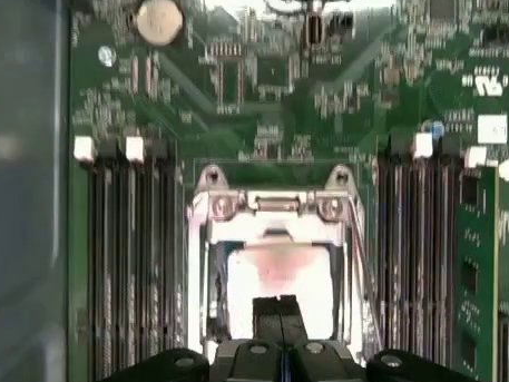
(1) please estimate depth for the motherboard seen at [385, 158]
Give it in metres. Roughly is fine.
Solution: 0.19 metres
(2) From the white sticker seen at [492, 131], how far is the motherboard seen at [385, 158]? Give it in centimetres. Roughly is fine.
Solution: 5 centimetres
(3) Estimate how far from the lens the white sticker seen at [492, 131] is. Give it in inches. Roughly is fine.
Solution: 8 inches
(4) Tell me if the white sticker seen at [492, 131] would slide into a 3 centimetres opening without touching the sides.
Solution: yes
